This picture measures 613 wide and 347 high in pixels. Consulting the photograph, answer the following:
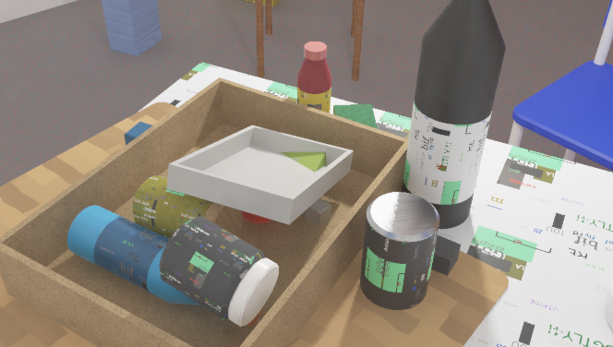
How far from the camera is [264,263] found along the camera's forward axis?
624 millimetres

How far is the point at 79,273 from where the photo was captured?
2.476 ft

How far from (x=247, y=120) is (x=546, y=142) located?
1.69 metres

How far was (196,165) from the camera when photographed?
75.2 centimetres

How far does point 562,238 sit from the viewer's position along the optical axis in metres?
0.82

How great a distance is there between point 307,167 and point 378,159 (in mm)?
102

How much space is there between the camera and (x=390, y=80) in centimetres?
269.3

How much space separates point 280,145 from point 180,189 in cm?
20.3

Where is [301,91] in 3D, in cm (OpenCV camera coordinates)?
(-0.7, -11.2, 91.7)

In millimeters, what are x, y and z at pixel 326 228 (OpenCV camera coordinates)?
(24, 67, 821)

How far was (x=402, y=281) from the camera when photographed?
2.274 feet

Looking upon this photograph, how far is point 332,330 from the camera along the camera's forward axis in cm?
70.4

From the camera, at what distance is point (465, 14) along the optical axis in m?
0.68

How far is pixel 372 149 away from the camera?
87.6 cm

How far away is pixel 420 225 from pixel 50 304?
385mm

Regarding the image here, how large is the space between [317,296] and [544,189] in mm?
371

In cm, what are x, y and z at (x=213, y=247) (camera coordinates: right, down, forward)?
(-8.6, 6.9, 62.2)
